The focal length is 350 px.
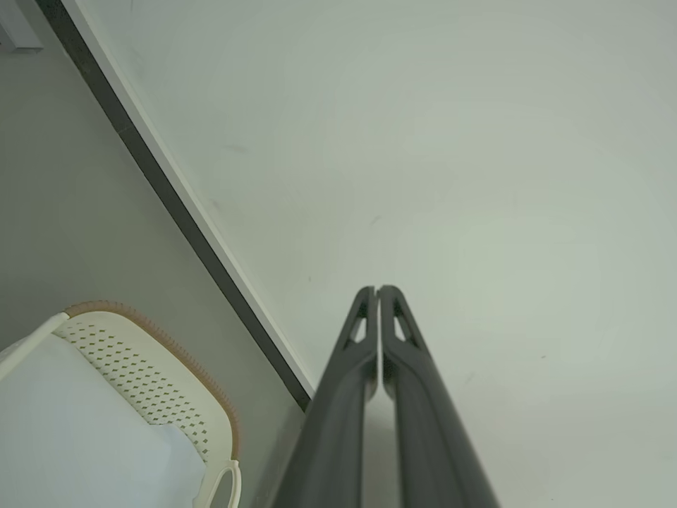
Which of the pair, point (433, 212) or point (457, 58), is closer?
point (457, 58)

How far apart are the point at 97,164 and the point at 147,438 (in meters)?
0.443

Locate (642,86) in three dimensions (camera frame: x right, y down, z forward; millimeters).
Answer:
(435, -243, 447)

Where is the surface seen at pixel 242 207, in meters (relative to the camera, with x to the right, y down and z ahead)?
(-0.179, -0.087, 0.673)

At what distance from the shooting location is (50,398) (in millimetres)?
381

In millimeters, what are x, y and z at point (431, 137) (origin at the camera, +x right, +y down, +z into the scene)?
(149, -186, 545)

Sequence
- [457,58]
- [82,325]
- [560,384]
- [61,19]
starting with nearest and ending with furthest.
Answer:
[82,325] → [457,58] → [61,19] → [560,384]

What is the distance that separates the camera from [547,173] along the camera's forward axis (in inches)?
20.78

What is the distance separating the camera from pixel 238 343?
0.765m

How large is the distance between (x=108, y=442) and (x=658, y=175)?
86.8 centimetres

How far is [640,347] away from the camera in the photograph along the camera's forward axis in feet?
2.041

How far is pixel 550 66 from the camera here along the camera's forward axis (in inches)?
18.38

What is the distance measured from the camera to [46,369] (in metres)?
0.387

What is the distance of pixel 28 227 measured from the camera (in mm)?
477

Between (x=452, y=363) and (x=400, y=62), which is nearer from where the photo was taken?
(x=400, y=62)

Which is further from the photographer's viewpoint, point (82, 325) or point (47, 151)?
point (47, 151)

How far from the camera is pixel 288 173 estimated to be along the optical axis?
624mm

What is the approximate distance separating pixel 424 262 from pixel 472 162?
0.652 feet

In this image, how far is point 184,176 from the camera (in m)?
0.670

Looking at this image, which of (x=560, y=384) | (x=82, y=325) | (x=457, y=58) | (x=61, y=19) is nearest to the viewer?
(x=82, y=325)

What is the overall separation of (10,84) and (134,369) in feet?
1.446

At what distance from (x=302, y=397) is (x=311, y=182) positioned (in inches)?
21.73

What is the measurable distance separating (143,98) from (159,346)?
0.436 meters
